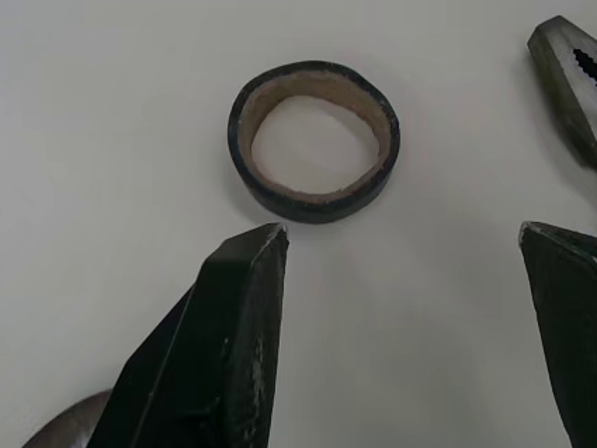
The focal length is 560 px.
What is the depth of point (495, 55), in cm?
16.0
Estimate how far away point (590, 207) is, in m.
0.147
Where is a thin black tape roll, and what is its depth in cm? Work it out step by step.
Position in the image: (332, 82)
Endpoints: (241, 176), (388, 102)
Size in the image = √((388 − 241)² + (176 − 102)²) = 165 px
Real size ≈ 4.2 cm
Depth = focal length × real size ÷ size in the image = 560 × 4.2 ÷ 165 = 14.3 cm
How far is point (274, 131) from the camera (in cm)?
15.2
